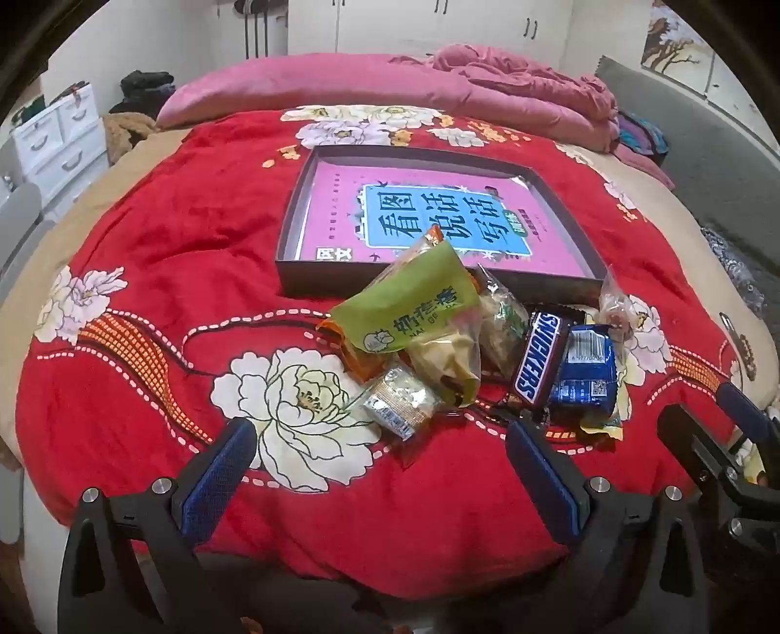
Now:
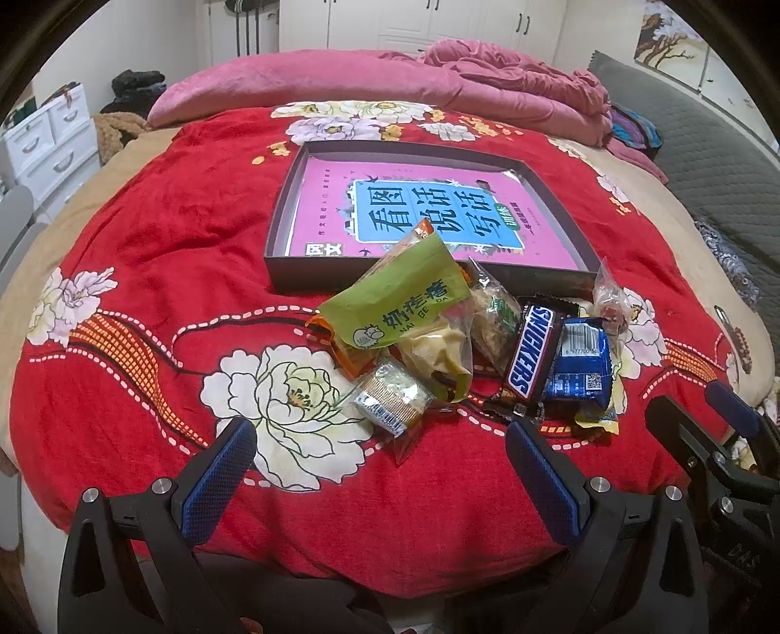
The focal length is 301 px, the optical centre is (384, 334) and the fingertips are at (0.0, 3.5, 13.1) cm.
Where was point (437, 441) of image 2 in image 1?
[444, 445]
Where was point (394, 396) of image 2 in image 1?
[403, 400]
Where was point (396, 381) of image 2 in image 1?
[405, 385]
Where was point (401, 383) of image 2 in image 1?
[410, 387]
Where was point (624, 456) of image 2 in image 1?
[628, 462]
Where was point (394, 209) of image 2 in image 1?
[404, 215]
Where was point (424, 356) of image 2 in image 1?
[433, 361]
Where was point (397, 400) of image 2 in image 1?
[406, 404]
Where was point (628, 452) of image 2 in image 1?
[632, 458]
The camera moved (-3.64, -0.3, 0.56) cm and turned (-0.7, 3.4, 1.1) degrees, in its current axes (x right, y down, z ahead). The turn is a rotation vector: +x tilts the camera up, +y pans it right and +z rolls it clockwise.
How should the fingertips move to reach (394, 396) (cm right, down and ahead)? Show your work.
Same point in image 1: (403, 400)
Lens distortion: small
Corrected for the turn = (403, 400) rotated by (0.7, -3.4, -1.1) degrees = (386, 396)
Parallax in x = 386 − 394 = -8 px, too small to triangulate
Depth by eye ≈ 15.6 cm
Right of the camera = (x − centre x) × depth ÷ focal length = (394 − 384) × 15.6 ÷ 301 = 0.5 cm
Down from the camera = (y − centre y) × depth ÷ focal length = (396 − 334) × 15.6 ÷ 301 = 3.2 cm
From the fingertips = (right, down, depth) − fingertips = (0.5, 3.2, 15.6) − (0.0, 3.5, 13.1) = (0.5, -0.3, 2.5) cm
Between the fingers? no
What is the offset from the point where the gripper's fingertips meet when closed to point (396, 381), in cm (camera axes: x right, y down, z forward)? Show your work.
Same point in image 1: (405, 385)
Lens distortion: small
Corrected for the turn = (405, 385) rotated by (0.7, -3.4, -1.1) degrees = (388, 381)
Parallax in x = 388 − 396 = -8 px, too small to triangulate
Depth by eye ≈ 16.1 cm
Right of the camera = (x − centre x) × depth ÷ focal length = (396 − 384) × 16.1 ÷ 301 = 0.6 cm
Down from the camera = (y − centre y) × depth ÷ focal length = (381 − 334) × 16.1 ÷ 301 = 2.5 cm
From the fingertips = (right, down, depth) − fingertips = (0.6, 2.5, 16.1) − (0.0, 3.5, 13.1) = (0.6, -1.0, 3.0) cm
Between the fingers? no
